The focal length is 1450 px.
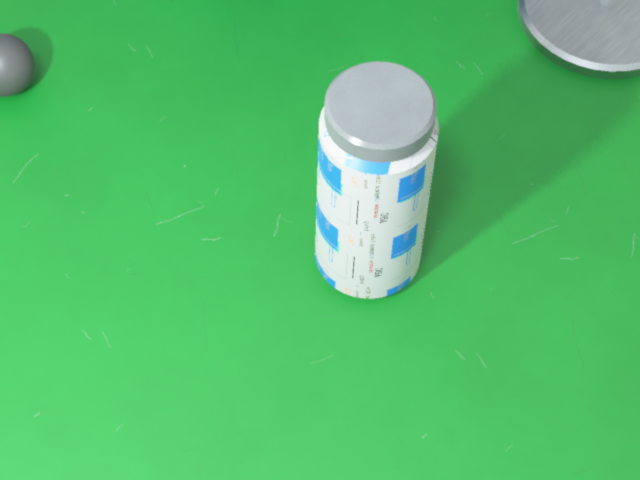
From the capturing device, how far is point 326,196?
30.75 inches

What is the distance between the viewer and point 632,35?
0.946 meters

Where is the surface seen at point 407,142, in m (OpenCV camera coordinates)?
(0.044, -0.049, 0.727)

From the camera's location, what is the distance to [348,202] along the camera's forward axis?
767mm

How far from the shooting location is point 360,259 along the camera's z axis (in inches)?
31.84

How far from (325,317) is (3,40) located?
0.267 metres

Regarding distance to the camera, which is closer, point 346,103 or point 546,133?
point 346,103

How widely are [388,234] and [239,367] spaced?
11.8 cm

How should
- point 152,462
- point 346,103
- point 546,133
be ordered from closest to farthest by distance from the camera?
point 346,103 → point 152,462 → point 546,133

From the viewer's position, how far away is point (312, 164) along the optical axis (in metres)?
0.902

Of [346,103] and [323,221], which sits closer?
[346,103]

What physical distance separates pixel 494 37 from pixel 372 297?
8.74 inches

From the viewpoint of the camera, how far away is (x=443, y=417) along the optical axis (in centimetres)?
80.9

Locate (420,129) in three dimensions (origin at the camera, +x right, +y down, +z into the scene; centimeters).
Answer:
(5.1, -5.6, 73.1)

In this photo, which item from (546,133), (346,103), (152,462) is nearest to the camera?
(346,103)

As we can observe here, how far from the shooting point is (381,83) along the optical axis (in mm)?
746

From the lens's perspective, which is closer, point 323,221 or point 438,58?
point 323,221

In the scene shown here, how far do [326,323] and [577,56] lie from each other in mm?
251

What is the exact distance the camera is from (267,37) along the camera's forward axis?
95.7 cm

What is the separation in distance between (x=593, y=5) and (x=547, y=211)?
0.161 metres

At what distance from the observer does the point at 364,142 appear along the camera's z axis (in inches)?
28.57

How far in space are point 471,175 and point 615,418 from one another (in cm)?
18.0

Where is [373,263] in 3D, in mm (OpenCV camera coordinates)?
(30, 13, 811)
